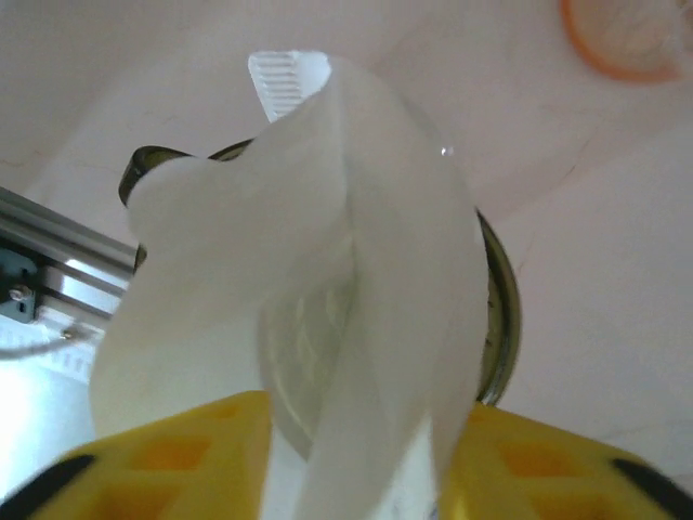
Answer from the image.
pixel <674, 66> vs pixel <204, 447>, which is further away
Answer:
pixel <674, 66>
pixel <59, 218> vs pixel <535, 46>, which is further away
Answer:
pixel <59, 218>
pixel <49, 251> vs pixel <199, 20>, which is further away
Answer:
pixel <49, 251>
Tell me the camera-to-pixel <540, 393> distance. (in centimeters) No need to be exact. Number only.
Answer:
34
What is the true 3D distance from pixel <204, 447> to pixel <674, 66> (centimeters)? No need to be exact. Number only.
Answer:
30
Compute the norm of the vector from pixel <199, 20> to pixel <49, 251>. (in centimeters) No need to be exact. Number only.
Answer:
22
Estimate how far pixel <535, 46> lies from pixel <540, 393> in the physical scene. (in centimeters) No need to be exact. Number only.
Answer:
25
